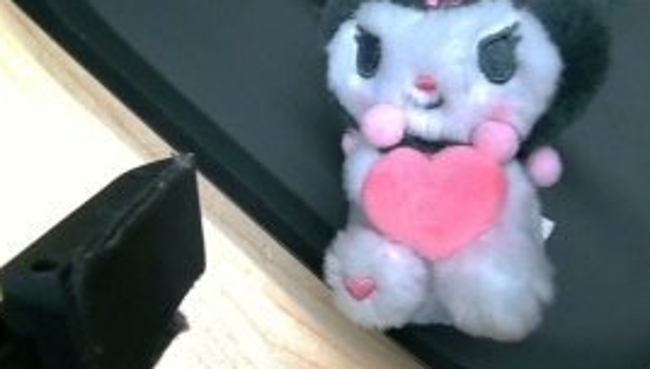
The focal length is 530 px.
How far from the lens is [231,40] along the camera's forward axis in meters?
0.17

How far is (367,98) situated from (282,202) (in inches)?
2.03

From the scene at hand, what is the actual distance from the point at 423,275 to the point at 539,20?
0.06m

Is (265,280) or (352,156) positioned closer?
(352,156)

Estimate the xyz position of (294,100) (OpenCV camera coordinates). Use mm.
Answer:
(-9, -27, 168)

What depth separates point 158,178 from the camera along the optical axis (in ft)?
0.28

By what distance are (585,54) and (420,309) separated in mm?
69

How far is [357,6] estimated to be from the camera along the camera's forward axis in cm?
12.7

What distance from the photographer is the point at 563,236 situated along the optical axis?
0.16m

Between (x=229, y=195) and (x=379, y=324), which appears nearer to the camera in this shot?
(x=379, y=324)

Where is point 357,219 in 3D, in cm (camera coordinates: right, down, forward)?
(0.8, 0.8, 12.1)

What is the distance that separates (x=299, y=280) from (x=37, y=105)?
0.10 m

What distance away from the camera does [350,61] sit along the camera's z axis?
129 millimetres

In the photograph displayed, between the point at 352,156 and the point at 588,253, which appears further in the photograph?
the point at 588,253

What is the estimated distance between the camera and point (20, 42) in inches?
7.02

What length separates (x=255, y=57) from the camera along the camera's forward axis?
0.557 ft

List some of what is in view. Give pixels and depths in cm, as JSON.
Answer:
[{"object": "black oval tray", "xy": [173, 27], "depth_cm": 17.3}, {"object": "plush toy", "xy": [454, 115], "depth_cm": 11.7}]

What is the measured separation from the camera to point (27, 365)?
6.7cm
